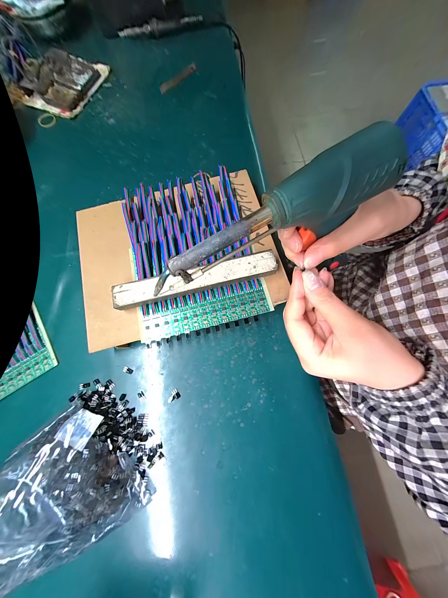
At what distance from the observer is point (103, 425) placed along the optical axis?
0.230m

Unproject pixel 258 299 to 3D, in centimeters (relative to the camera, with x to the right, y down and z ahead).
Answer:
(4.3, 0.0, 23.6)

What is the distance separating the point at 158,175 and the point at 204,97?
0.685 feet

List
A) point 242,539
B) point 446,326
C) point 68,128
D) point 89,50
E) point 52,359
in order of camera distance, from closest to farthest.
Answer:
point 446,326 → point 242,539 → point 52,359 → point 68,128 → point 89,50

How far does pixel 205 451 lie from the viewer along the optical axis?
229mm

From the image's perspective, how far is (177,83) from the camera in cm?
39.3

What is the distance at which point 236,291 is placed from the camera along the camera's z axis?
0.240 meters

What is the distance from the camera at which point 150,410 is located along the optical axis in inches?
9.58

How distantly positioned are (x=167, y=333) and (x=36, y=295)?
22.2cm

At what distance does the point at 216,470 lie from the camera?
8.83 inches

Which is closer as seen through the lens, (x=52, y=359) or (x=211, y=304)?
(x=211, y=304)

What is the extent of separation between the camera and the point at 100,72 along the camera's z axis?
0.399m

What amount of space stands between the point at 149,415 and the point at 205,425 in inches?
2.87

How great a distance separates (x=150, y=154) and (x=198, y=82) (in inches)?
8.14

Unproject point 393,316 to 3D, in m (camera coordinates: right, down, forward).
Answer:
(0.170, 0.017, 0.190)

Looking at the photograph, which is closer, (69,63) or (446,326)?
(446,326)

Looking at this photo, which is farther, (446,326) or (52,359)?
(52,359)

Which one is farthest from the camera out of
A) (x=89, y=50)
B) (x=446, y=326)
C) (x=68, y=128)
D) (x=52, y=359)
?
(x=89, y=50)

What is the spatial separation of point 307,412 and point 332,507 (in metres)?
0.095

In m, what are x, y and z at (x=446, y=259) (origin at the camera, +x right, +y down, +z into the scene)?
(0.185, -0.033, 0.158)

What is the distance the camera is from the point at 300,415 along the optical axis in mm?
235

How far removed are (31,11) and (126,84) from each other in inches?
9.49

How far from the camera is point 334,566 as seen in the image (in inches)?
7.75
